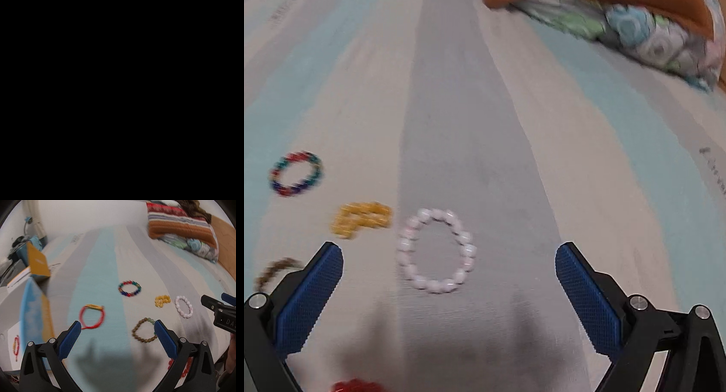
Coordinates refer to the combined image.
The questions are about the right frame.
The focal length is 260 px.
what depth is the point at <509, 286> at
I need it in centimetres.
Close to 21.5 cm.

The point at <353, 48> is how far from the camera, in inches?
Roughly 16.3 in.

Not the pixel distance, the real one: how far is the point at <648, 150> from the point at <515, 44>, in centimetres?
approx 34.7 cm

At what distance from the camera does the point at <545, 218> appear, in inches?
It's 10.0 in away.

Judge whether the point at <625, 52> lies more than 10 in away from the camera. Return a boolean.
true

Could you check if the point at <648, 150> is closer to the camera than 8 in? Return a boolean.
false

